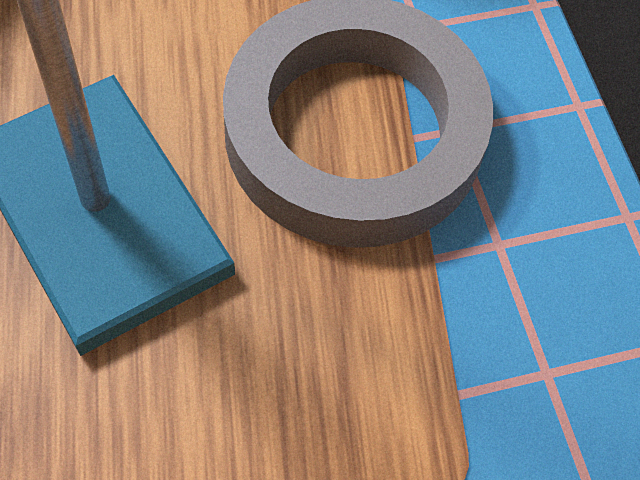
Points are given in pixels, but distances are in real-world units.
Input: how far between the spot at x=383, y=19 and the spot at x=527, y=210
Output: It comes to 10.5 centimeters.
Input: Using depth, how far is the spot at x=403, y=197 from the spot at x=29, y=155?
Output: Somewhere around 15.4 centimeters.
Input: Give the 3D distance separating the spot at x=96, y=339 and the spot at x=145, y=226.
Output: I get 4.9 centimeters.
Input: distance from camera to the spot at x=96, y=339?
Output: About 40.0 centimeters.
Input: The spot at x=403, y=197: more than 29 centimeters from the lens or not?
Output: yep
